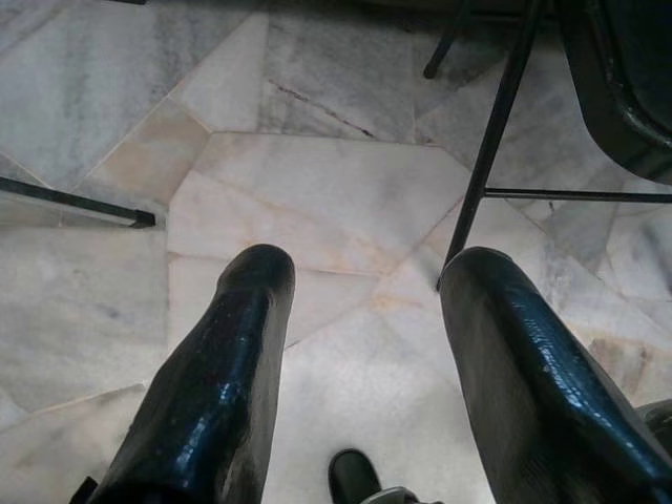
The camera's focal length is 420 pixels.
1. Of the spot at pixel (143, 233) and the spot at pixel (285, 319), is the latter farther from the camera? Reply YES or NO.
NO
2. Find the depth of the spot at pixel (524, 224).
745 mm
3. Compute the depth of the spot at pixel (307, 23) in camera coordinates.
819 mm
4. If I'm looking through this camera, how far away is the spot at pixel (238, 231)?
694 mm
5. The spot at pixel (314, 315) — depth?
663 mm
